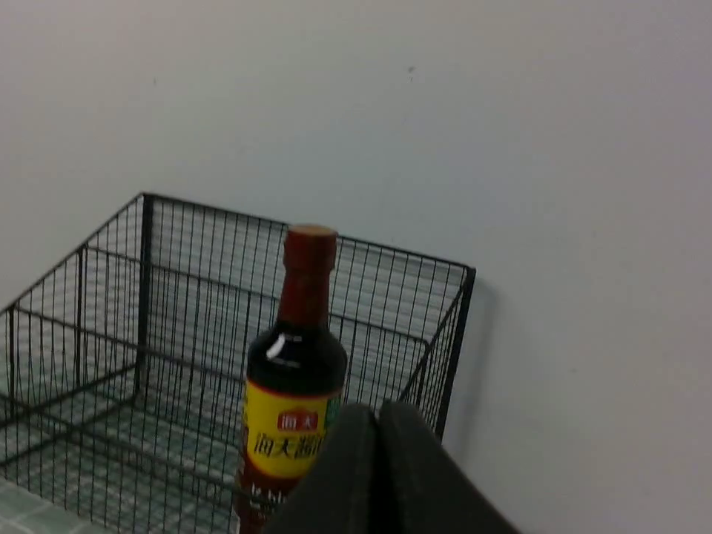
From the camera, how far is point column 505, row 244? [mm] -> roughly 566 mm
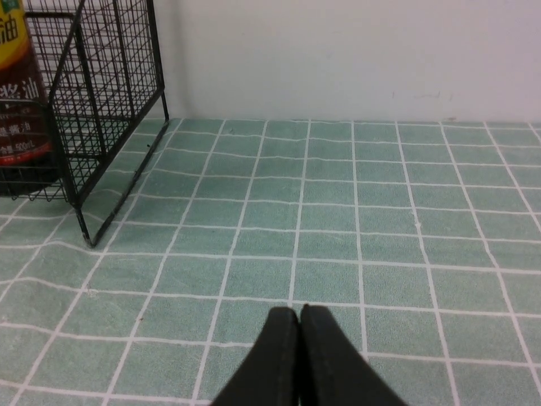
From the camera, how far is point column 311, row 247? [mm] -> roughly 392 mm
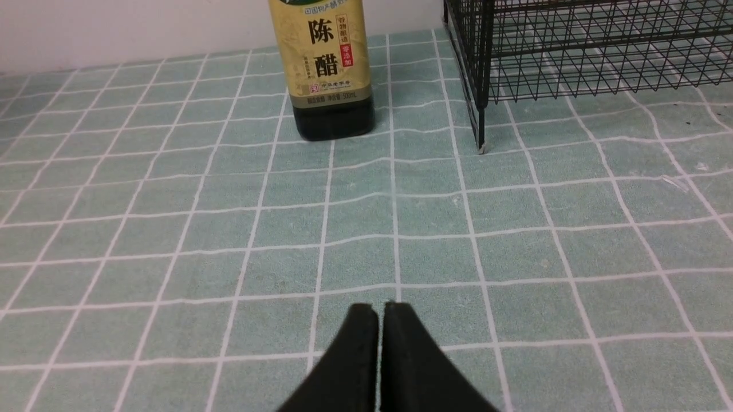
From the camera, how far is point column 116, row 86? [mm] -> roughly 518 mm
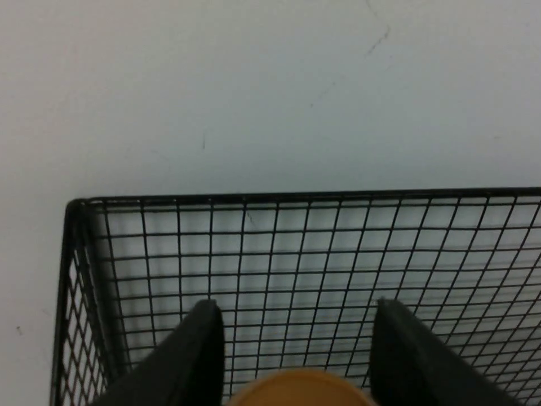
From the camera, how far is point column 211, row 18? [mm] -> roughly 227 mm
